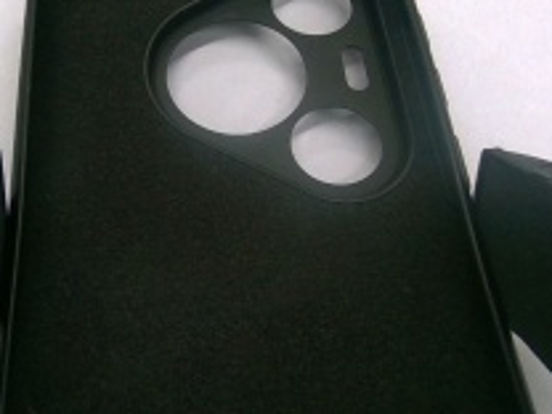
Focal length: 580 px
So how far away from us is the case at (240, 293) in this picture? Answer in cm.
9.1 centimeters.

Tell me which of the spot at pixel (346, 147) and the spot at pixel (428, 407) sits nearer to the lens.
The spot at pixel (428, 407).

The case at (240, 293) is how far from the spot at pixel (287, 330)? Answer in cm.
0.9 centimeters.

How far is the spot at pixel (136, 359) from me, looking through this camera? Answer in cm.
8.4 centimeters.

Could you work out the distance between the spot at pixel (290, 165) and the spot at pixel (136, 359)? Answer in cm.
4.1 centimeters.

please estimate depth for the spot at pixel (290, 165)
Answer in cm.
10.2 centimeters.

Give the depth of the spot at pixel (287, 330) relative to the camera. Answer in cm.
8.9 centimeters.

